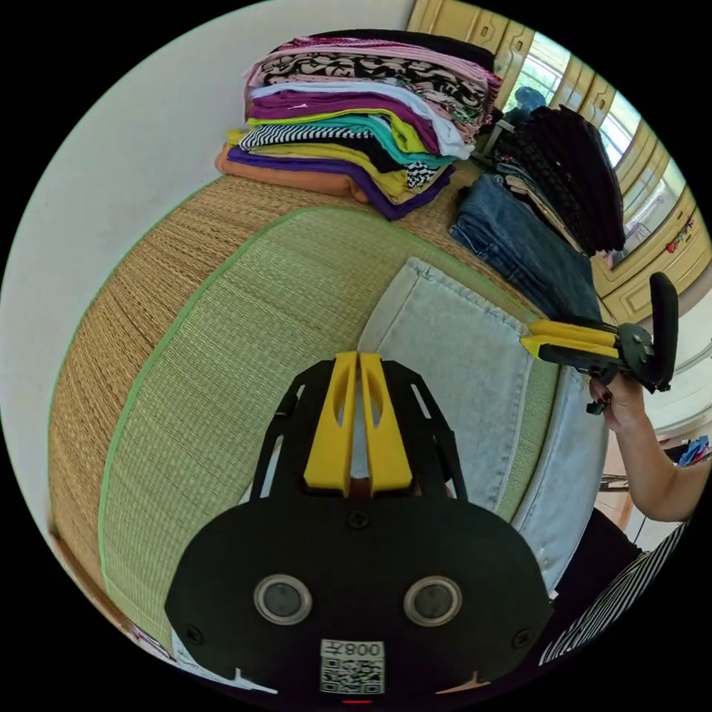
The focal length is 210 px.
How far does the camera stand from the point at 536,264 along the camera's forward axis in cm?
25.3

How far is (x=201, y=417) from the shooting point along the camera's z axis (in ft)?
0.567

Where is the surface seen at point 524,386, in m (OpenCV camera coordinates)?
(0.220, 0.031, 0.226)

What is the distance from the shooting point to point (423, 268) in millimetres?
252

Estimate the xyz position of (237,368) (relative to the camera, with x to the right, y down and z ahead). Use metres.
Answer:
(-0.124, 0.005, 0.193)

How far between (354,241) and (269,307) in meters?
0.149

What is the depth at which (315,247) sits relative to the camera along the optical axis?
0.251 meters

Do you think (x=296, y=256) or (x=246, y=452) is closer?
(x=246, y=452)

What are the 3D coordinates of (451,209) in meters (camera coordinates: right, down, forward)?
(0.187, -0.312, 0.333)

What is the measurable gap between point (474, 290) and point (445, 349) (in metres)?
0.118

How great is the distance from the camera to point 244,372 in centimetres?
19.3

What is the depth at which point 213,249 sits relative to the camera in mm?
233

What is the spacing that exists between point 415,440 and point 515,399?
0.228 m

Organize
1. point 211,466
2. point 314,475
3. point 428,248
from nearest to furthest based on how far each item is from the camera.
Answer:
point 314,475
point 211,466
point 428,248

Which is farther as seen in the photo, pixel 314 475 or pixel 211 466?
pixel 211 466

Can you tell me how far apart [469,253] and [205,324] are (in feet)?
1.305

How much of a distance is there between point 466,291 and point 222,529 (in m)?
0.313

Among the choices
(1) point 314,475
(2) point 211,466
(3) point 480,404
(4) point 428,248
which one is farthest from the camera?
(4) point 428,248

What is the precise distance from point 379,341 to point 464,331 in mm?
110

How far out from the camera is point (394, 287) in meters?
0.243

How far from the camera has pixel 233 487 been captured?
0.159 meters

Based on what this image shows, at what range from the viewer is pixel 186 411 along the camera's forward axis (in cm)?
17.1
